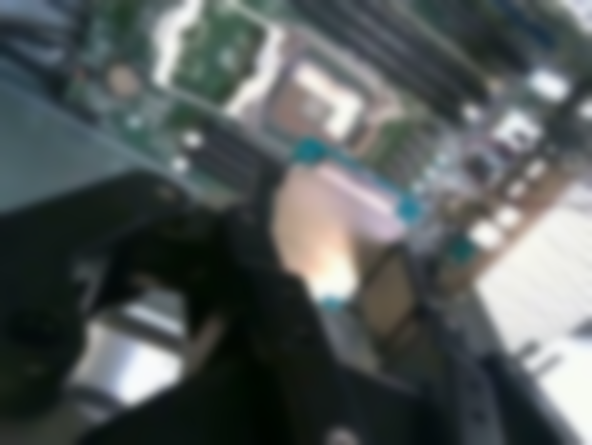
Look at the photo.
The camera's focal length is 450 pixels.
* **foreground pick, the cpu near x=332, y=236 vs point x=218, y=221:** point x=218, y=221
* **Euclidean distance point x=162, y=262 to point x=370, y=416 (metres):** 0.055
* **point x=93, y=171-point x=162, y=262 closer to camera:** point x=162, y=262
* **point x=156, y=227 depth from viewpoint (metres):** 0.098
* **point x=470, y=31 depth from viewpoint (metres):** 0.279
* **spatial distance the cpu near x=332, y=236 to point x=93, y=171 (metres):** 0.208
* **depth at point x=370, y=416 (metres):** 0.077
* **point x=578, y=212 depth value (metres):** 0.274
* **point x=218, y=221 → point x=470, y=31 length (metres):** 0.242
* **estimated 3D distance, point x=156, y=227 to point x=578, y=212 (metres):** 0.271
